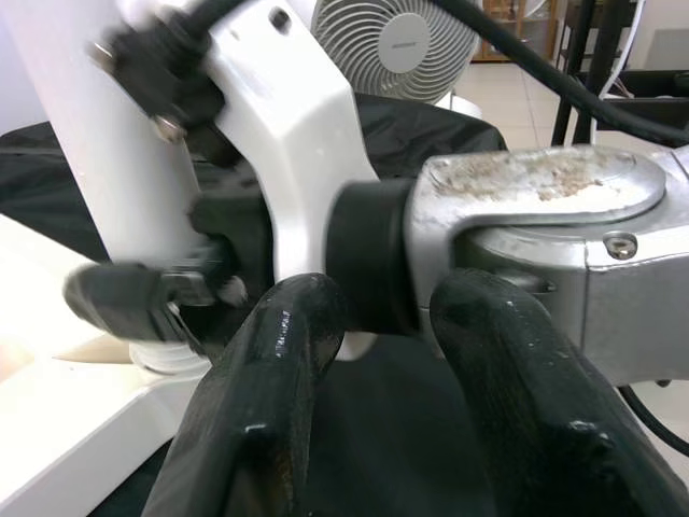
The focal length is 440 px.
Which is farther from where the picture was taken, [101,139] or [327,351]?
[101,139]

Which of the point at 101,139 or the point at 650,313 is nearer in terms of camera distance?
the point at 650,313

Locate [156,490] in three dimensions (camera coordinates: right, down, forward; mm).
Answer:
(-27, 32, 61)

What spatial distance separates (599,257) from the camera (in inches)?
3.74

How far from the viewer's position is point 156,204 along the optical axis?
0.511ft

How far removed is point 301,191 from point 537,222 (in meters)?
0.058

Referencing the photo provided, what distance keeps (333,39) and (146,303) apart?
0.545m

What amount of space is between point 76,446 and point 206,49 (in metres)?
0.193

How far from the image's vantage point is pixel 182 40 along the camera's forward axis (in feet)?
0.307

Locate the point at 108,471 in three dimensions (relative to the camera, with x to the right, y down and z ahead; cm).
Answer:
(-11.6, 10.0, 21.1)

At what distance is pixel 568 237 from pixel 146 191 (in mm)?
134

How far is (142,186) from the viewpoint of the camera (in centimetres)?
15.3

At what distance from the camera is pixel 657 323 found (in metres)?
0.101

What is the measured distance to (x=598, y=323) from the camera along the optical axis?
0.102 metres

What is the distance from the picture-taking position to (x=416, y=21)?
582mm

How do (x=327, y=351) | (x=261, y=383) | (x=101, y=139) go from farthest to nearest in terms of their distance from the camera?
(x=101, y=139), (x=327, y=351), (x=261, y=383)

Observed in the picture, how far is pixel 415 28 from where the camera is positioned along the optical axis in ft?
1.926

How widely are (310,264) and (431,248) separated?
3.2cm

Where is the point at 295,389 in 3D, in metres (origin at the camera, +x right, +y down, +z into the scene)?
(-0.008, 0.018, 0.063)

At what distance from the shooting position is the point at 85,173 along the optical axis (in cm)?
15.5

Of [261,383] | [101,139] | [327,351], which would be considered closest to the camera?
[261,383]

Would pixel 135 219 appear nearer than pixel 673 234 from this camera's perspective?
No

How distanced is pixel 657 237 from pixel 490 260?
0.114 ft
